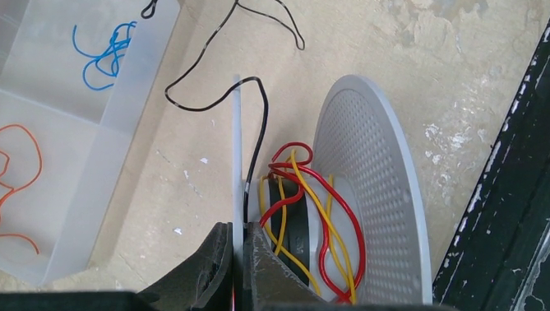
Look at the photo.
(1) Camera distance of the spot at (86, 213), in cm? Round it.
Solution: 31 centimetres.
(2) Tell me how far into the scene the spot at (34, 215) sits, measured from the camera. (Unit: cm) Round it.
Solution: 34 centimetres.
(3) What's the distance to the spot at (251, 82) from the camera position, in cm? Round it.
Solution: 34 centimetres.
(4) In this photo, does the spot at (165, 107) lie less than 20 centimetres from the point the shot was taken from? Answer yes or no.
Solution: No.
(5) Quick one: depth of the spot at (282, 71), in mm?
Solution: 339 millimetres.
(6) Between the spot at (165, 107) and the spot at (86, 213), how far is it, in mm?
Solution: 123 millimetres.
